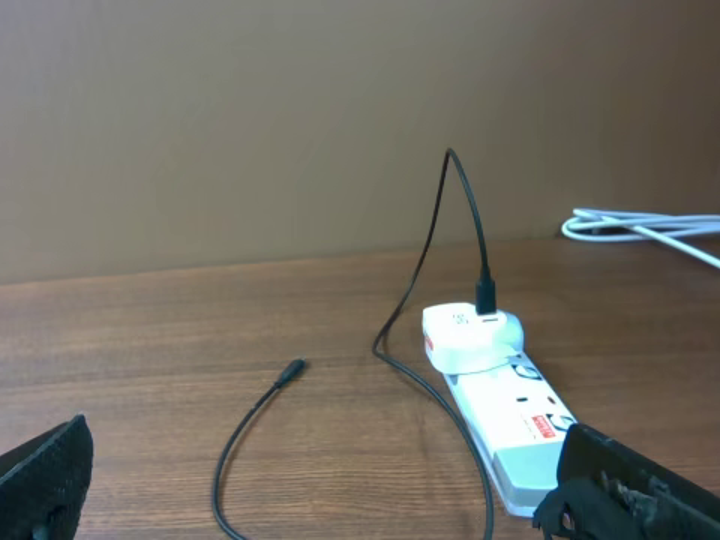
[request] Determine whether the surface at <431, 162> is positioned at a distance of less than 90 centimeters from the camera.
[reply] yes
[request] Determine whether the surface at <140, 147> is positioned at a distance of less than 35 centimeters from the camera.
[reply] no
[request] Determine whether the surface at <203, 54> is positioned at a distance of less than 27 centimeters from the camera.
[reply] no
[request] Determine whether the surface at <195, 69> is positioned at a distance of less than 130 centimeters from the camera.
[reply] yes
